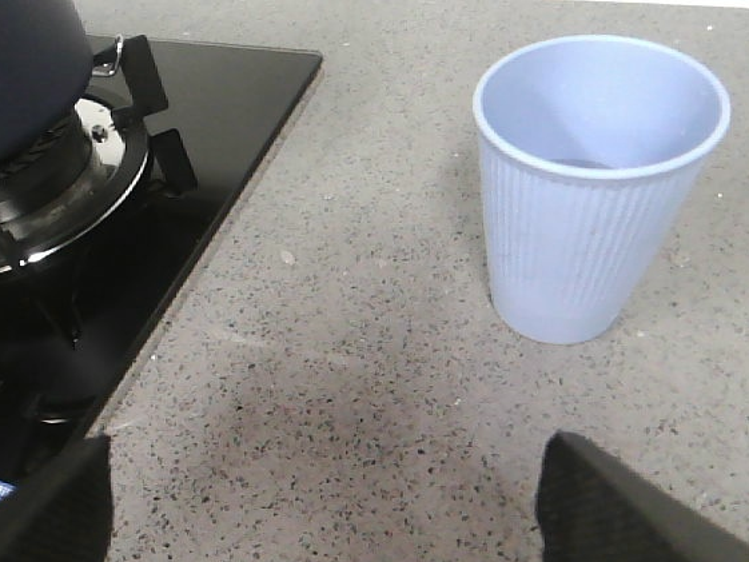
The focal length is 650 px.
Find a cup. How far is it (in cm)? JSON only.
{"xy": [600, 128], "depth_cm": 27.2}
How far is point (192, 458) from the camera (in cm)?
27.7
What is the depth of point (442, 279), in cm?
32.4
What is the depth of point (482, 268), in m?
0.325
